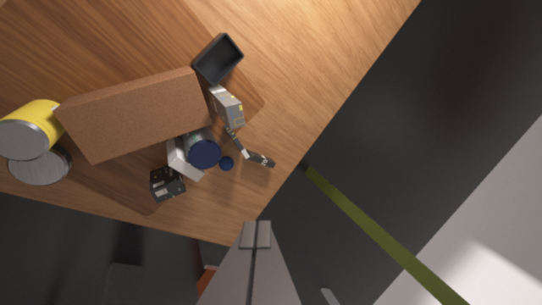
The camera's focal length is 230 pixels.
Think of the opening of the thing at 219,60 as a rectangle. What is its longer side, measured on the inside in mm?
86 mm
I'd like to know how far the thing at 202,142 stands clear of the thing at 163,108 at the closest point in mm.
13 mm
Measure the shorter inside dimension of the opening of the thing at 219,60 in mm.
53 mm
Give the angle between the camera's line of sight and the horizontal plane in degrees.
54°
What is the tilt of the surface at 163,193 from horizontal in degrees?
0°
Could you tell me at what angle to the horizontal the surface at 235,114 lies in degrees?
0°
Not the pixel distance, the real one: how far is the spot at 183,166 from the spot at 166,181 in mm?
75 mm
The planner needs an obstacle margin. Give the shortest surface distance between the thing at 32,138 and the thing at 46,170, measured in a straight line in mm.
13 mm
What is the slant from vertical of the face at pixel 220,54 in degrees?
90°
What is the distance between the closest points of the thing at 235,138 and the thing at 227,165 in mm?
28 mm
